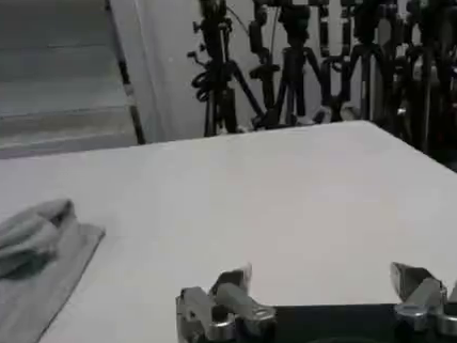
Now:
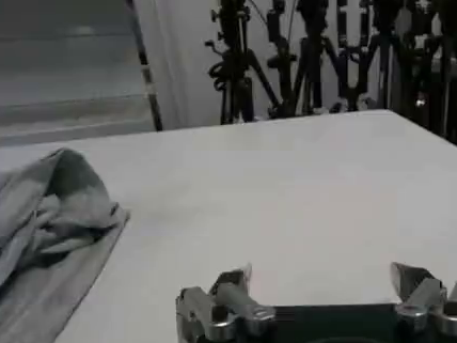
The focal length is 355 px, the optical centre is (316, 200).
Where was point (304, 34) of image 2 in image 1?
[287, 45]
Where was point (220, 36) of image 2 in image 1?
[202, 48]
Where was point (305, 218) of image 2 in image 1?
[283, 232]
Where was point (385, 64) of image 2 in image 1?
[367, 73]
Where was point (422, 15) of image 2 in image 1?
[401, 25]
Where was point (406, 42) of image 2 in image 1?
[387, 51]
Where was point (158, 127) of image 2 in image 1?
[140, 138]
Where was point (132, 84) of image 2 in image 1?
[113, 96]
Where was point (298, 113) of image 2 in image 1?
[282, 123]
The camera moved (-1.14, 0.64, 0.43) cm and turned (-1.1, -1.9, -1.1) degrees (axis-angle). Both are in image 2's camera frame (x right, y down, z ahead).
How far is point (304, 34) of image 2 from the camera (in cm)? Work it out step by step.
Match in image 1: (287, 45)
Lens distortion: small
With the camera's turn undone = (287, 45) rotated by (1.1, 1.9, 1.1) degrees = (302, 37)
Shift in y = 37 - 34 = 3 px, too small to triangulate
Estimated depth ≈ 132.6 cm
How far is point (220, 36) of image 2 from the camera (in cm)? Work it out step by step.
Match in image 1: (202, 48)
Lens distortion: small
With the camera's turn undone = (202, 48) rotated by (1.1, 1.9, 1.1) degrees = (217, 39)
Shift in x = 217 - 220 = -3 px, too small to triangulate
Estimated depth ≈ 112.1 cm
